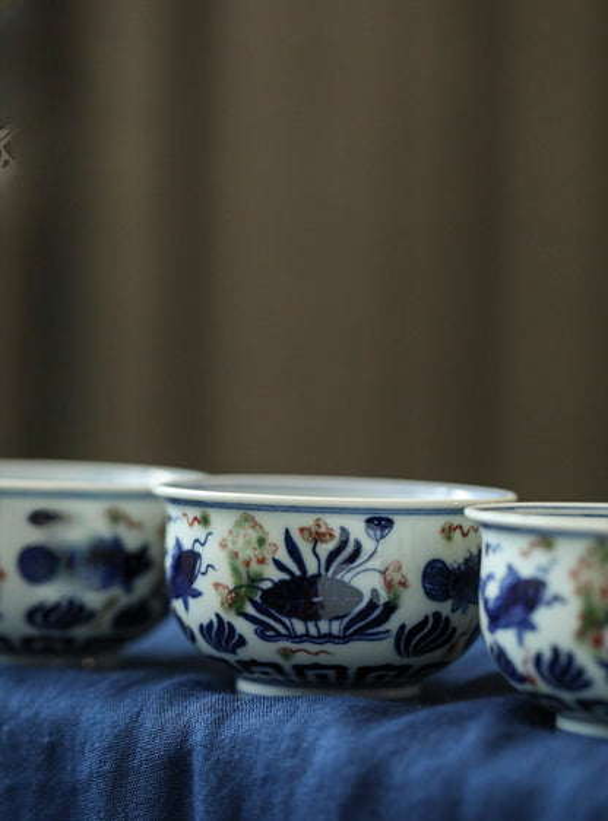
1. Identify the one closer to the camera: the spot at pixel (111, 561) or the spot at pixel (537, 666). Answer in JSON.
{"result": "spot at pixel (537, 666)"}
2. Which lies at a shorter distance from the camera: the teacup rim at (329, 497) or the spot at pixel (550, 644)? Answer in JSON.
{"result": "spot at pixel (550, 644)"}
3. How far is the cup foot at (300, 690) from where the picture was taken? (Unit: centimetres) Answer in JSON.
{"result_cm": 38.3}
4. Can you estimate how far the spot at pixel (550, 644) is from the cup foot at (300, 690)? (Unit: centimetres) Answer in JSON.
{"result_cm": 6.5}
5. Distance of the spot at pixel (320, 529) from the lens? (Unit: centimetres) Answer in JSON.
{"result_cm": 37.0}
6. What is the distance between the teacup rim at (329, 497) and the spot at pixel (320, 529), measured point to point? (Unit: centimetres) Answer in JSON.
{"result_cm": 4.0}
7. What is the direct line distance between the spot at pixel (537, 666) and the spot at pixel (111, 561)? (Unit: centimetres) Answer in JSON.
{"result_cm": 11.4}
